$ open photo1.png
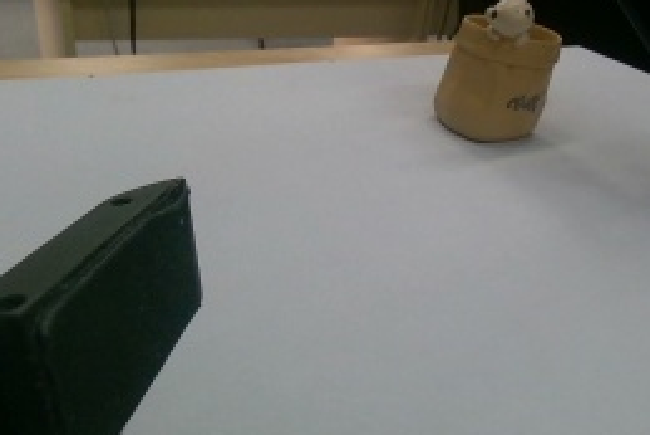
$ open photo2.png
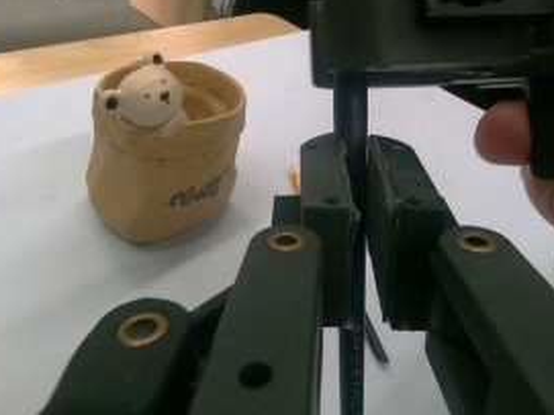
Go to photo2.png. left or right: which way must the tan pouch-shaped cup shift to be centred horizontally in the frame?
Right.
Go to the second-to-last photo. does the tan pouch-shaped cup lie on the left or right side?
Right.
